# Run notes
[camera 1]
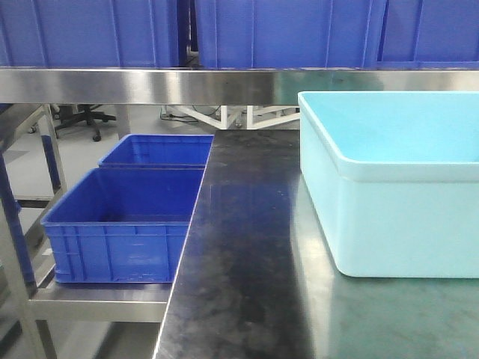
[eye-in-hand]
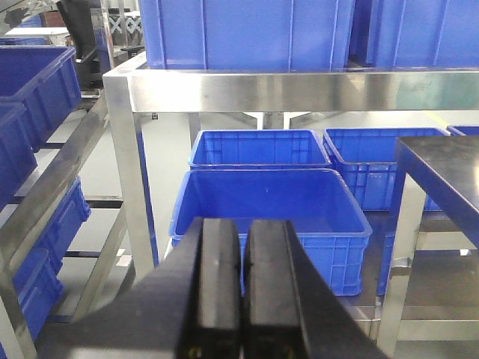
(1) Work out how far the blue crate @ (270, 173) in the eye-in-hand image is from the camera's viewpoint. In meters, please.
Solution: Around 1.020 meters.
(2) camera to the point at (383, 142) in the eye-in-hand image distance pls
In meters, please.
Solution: Around 1.364 meters.
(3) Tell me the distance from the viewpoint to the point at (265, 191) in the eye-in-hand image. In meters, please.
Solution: Around 1.037 meters.
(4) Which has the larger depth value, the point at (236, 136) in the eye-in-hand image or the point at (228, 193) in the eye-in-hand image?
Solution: The point at (236, 136) in the eye-in-hand image.
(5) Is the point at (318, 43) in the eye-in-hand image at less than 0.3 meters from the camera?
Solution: No.
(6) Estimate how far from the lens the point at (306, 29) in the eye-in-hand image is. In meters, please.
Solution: Around 0.563 meters.
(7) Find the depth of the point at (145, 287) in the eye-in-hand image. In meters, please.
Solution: Around 0.078 meters.
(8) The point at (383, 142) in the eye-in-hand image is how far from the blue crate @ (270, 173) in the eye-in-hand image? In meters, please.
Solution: Around 0.577 meters.
